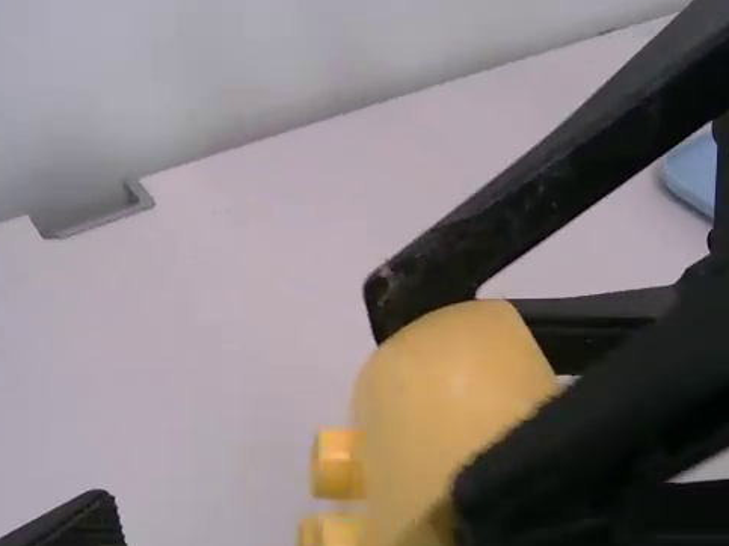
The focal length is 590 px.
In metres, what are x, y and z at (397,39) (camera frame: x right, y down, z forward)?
(0.027, -0.187, 0.484)

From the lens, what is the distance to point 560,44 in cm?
62.1

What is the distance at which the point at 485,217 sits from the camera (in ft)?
0.245

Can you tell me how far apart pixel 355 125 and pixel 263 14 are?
0.103 m

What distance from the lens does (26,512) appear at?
0.241 meters

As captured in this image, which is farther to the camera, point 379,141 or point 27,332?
point 379,141

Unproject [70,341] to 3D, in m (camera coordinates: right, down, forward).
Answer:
(-0.147, 0.035, 0.301)

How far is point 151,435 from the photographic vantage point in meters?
0.269

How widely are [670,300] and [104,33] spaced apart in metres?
0.352

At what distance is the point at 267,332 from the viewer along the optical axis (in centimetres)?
31.5

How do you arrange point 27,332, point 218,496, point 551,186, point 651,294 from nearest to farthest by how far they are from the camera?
point 551,186 → point 651,294 → point 218,496 → point 27,332

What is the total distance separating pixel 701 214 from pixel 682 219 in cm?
2.0

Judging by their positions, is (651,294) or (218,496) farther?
(218,496)

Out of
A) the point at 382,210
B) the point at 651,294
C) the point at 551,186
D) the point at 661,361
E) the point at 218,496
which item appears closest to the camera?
the point at 661,361

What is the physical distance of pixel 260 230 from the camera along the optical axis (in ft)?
1.218

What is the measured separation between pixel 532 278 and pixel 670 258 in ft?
0.351

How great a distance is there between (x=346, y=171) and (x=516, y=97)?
0.644 feet

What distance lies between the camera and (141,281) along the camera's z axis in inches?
13.13

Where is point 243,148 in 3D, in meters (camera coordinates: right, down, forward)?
(-0.085, -0.088, 0.431)

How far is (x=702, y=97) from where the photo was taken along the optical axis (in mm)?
75

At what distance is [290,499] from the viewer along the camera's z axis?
251 millimetres

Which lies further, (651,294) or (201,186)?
(201,186)

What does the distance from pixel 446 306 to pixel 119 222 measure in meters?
0.329
